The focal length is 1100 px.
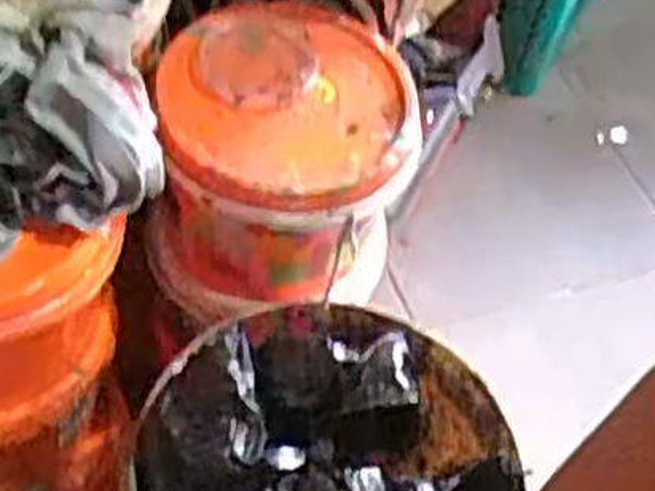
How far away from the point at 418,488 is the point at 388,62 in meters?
0.340

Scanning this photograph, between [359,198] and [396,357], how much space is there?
0.127 metres

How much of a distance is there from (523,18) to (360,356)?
839 millimetres

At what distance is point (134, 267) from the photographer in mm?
1000

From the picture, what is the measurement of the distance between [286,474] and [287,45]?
34.7 cm

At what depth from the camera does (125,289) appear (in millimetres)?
1021

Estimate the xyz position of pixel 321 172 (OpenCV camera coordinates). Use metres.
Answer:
(-0.005, -0.057, 0.855)

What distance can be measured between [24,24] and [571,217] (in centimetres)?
101.5

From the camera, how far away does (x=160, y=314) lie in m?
1.038

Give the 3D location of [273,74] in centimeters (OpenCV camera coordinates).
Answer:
(-4.5, -14.1, 89.9)

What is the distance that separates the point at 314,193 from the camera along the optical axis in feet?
2.775

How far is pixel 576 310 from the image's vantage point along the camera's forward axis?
1437mm

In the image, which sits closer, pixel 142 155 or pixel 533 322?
pixel 142 155

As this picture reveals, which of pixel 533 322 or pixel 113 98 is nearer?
pixel 113 98

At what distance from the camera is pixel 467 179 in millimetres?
1614

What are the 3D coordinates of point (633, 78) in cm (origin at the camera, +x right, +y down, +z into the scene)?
(47.3, -25.9, 171.4)

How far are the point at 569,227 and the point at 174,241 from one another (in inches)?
33.24

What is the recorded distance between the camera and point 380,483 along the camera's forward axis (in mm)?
826

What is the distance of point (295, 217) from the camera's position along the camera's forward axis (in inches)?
33.49

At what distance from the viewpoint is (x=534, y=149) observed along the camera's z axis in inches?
64.80
